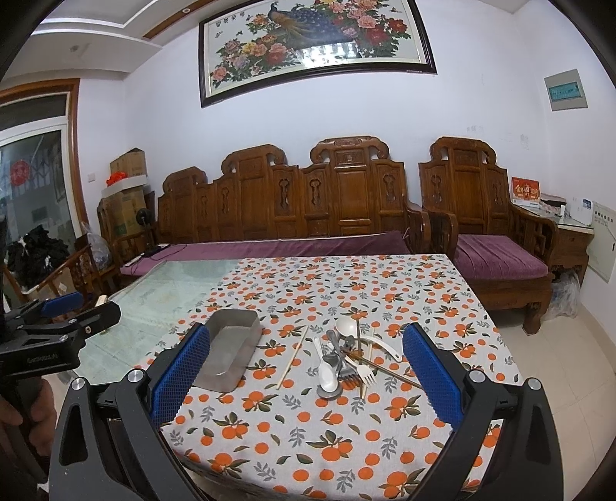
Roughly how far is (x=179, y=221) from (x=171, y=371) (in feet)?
6.92

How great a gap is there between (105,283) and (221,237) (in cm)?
117.3

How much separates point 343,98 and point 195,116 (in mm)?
1229

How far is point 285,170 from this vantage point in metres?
1.56

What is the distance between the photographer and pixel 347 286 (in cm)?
70.3

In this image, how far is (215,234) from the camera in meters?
1.77

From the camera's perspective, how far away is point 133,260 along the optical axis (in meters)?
1.54

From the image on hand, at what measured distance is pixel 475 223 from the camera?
1.27 meters

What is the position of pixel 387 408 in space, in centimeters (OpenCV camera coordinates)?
(13.1, 24.1, 31.4)

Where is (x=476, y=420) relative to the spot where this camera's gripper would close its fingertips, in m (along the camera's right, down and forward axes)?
(0.050, 0.011, -0.085)

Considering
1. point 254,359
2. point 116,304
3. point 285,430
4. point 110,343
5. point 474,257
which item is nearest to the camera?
point 116,304

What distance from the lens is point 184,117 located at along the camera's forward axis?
5.254 feet

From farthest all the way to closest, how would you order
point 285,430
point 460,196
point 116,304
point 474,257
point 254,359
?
point 460,196 > point 474,257 > point 254,359 > point 285,430 > point 116,304

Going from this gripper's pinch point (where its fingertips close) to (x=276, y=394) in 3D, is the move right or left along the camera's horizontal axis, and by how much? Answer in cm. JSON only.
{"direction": "left", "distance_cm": 5.5}

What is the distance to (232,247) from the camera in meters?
1.58

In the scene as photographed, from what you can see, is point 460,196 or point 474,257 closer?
point 474,257

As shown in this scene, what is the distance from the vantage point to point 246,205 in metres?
1.67

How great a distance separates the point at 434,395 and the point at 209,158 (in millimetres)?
2029

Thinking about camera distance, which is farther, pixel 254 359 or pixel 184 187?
pixel 184 187

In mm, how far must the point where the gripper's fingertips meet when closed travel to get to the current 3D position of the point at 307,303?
521

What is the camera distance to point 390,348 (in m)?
0.44

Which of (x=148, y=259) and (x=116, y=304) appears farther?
(x=148, y=259)

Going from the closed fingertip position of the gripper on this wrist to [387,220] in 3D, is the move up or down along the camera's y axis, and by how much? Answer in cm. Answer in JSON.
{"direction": "up", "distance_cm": 28.9}

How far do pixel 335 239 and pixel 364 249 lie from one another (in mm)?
243

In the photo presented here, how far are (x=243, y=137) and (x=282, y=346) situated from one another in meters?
1.61

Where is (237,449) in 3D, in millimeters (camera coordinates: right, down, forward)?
(-106, 290, 266)

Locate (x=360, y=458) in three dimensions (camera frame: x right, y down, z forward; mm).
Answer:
(76, 279, 240)
